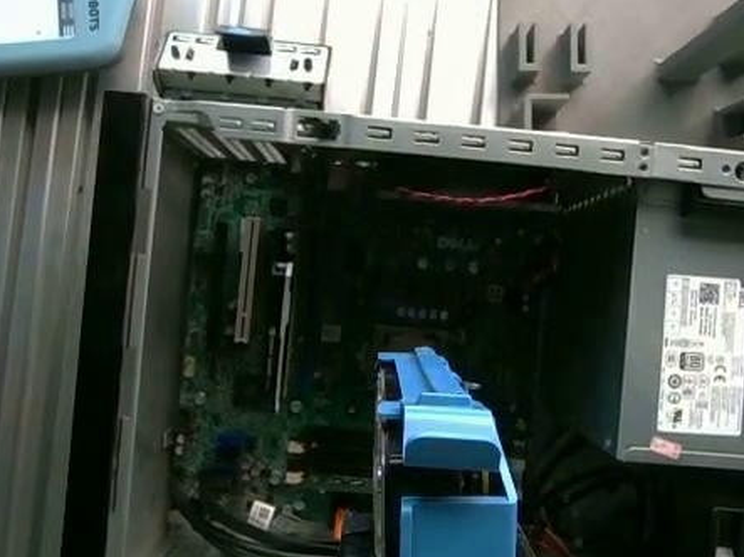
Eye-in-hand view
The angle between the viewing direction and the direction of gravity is 1°.
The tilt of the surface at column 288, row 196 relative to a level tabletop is 3°.
